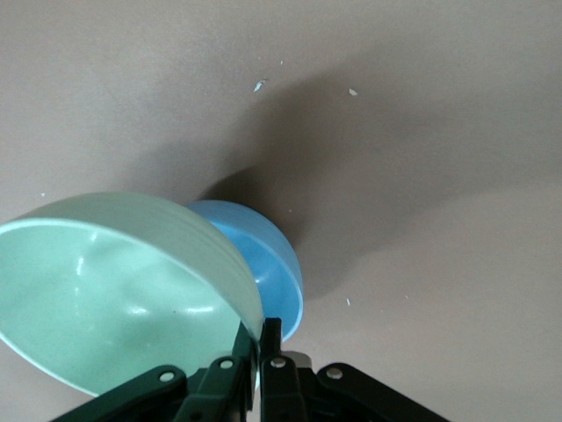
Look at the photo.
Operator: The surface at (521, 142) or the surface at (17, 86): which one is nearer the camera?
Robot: Should be the surface at (521, 142).
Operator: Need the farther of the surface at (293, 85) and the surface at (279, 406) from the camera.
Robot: The surface at (293, 85) is more distant.
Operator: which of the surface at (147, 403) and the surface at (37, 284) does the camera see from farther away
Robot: That's the surface at (37, 284).
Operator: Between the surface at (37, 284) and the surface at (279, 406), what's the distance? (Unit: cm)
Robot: Approximately 13.2 centimeters.
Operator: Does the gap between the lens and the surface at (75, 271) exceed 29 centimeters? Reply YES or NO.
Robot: NO
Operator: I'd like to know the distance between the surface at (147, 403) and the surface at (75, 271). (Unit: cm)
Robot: Approximately 10.0 centimeters.
